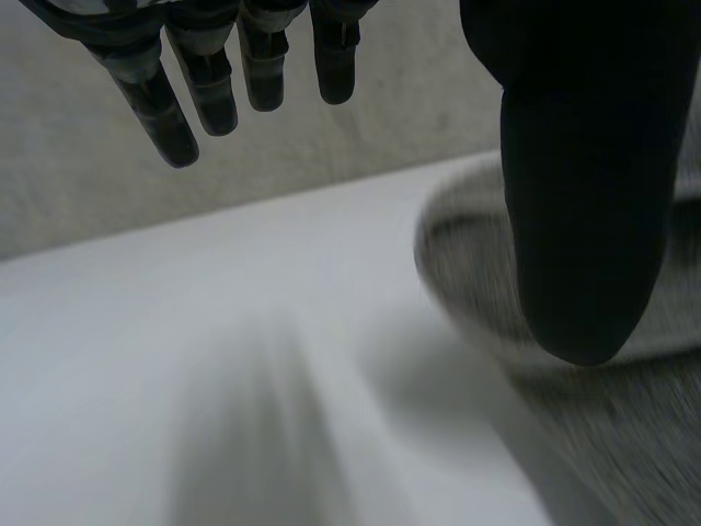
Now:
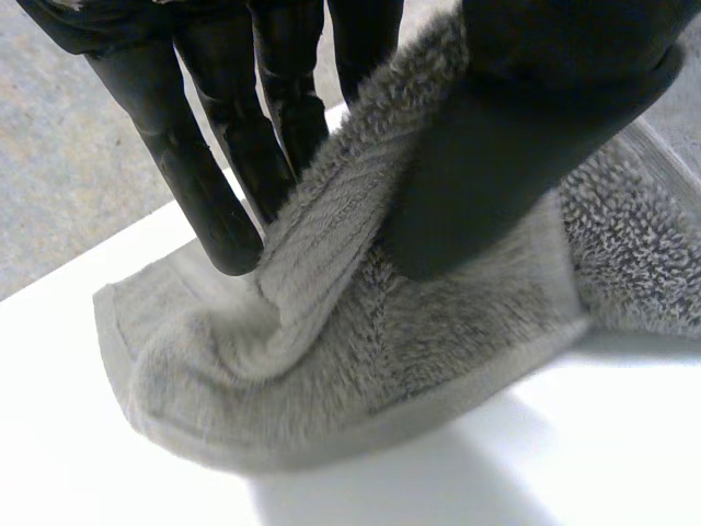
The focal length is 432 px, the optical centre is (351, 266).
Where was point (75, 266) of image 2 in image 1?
[133, 241]
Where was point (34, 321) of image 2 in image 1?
[91, 284]
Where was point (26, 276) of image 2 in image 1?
[93, 232]
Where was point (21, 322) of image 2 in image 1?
[81, 279]
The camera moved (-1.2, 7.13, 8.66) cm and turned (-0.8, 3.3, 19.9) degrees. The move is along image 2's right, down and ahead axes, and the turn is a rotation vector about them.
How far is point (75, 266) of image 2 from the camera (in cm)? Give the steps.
Same point in image 1: (133, 241)
Lens distortion: small
Corrected for the turn = (133, 241) rotated by (0.8, -3.3, -19.9) degrees = (105, 317)
Disparity in y = 317 - 266 = 51 px
Pixels from centre = 317 - 266 = 51 px
Depth = (focal length * move down - pixels from centre * move ahead) / disparity = (432 * 7.13 - 51 * 8.66) / 51 = (3080.16 - 441.66) / 51 = 2638.5 / 51 = 51.7 cm
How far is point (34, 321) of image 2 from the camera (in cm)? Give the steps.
Same point in image 1: (91, 284)
Lens distortion: small
Corrected for the turn = (91, 284) rotated by (0.8, -3.3, -19.9) degrees = (79, 373)
Disparity in y = 373 - 321 = 52 px
Pixels from centre = 373 - 266 = 107 px
Depth = (focal length * move down - pixels from centre * move ahead) / disparity = (432 * 7.13 - 107 * 8.66) / 52 = (3080.16 - 926.62) / 52 = 2153.54 / 52 = 41.4 cm
